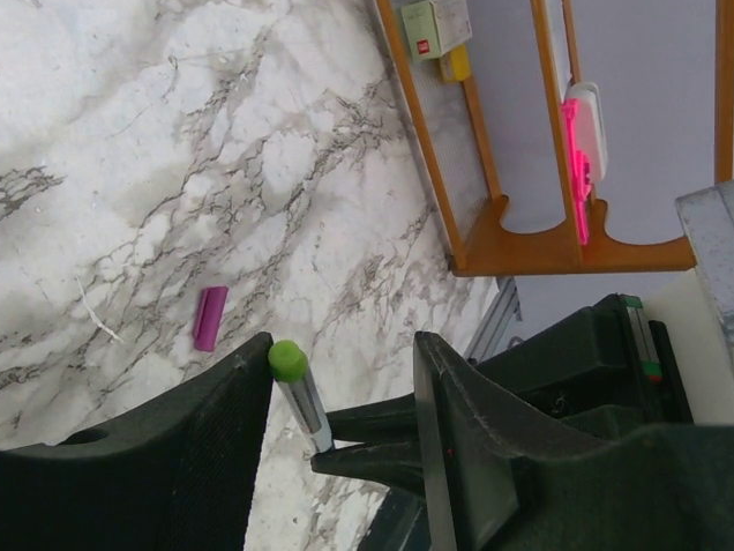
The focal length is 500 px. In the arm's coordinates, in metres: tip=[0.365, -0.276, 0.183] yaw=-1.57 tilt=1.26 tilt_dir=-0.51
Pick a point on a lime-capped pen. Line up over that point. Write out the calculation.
Lime-capped pen: at (286, 357)
Where the gripper would land: (55, 338)
Gap right in the picture ≈ -0.020 m (measured parallel to the ground, though from here the point appears right of the landing spot)
Gap up in the picture ≈ -0.004 m
Picture right, in the arm's axes = (cos(yaw), sin(yaw)) = (cos(-1.57), sin(-1.57)) = (0.001, -1.000)
Picture up, in the arm's axes = (-sin(yaw), cos(yaw)) = (1.000, 0.001)
Move = gap right * picture right + gap up * picture up = -0.020 * (0.001, -1.000) + (-0.004) * (1.000, 0.001) = (-0.004, 0.020) m
New position = tip + move = (0.365, -0.276) + (-0.004, 0.020) = (0.361, -0.256) m
Length of the move = sqrt((-0.004)^2 + 0.020^2) = 0.02040 m
Lined up to begin with (within 0.02 m)? 0.02040 >= 0.02, so no
